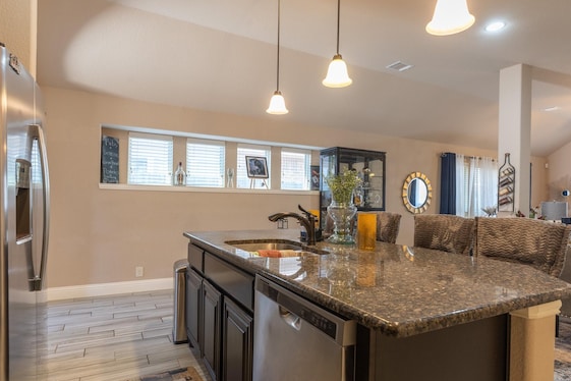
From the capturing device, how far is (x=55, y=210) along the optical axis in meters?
3.70

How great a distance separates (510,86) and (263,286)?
4.45m

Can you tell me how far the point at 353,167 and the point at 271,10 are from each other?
9.89 feet

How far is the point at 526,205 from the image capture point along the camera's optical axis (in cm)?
412

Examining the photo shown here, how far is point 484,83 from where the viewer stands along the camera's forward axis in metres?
4.82

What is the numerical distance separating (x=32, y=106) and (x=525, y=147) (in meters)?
4.84

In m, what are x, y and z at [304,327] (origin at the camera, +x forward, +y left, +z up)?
(1.03, -0.06, -0.43)

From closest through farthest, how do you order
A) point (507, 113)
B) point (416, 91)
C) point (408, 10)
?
point (408, 10), point (507, 113), point (416, 91)

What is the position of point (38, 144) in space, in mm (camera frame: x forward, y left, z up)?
(1550, 1141, 212)

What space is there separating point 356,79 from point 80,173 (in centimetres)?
359

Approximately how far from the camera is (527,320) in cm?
105

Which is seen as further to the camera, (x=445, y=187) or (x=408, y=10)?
(x=445, y=187)

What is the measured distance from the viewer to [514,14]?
123 inches

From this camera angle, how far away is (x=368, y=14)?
317cm

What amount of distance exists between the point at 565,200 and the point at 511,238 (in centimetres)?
844

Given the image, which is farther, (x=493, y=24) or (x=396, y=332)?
(x=493, y=24)

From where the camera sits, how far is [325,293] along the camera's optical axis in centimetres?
97

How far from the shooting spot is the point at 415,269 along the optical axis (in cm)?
138

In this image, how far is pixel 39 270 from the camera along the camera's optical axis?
1602mm

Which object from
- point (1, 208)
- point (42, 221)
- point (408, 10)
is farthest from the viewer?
point (408, 10)

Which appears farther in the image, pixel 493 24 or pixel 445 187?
pixel 445 187

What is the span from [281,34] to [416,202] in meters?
4.26

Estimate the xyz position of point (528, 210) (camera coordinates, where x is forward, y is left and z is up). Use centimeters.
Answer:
(411, -299, -25)
